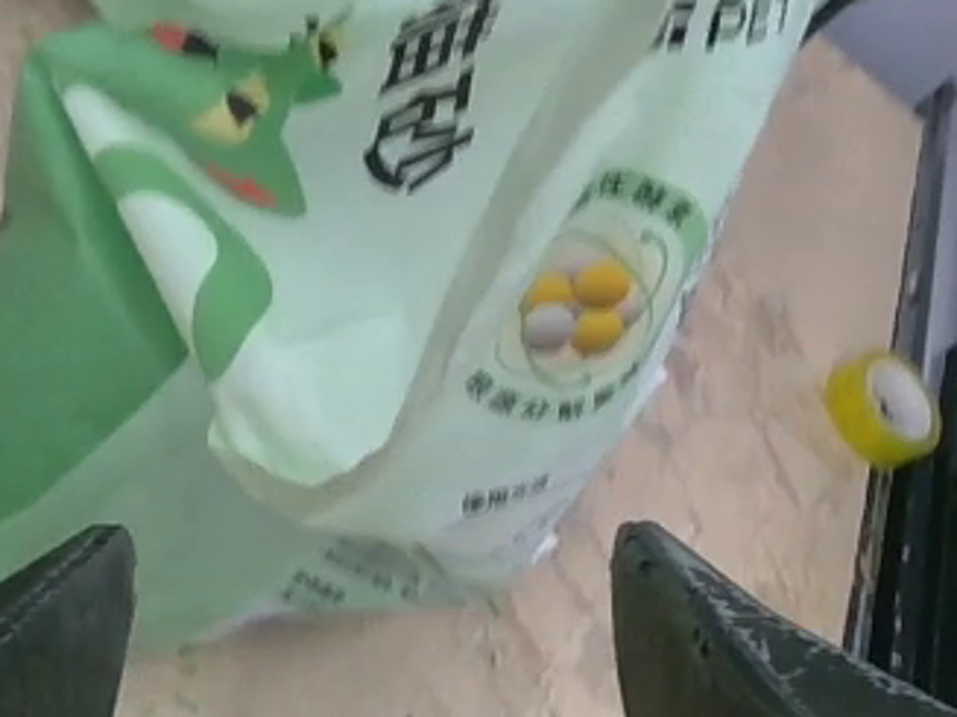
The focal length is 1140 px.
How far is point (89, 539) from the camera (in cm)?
13.6
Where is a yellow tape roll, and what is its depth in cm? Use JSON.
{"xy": [882, 408], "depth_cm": 46.7}
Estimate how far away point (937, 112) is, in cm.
64.0
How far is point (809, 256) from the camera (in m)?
0.509
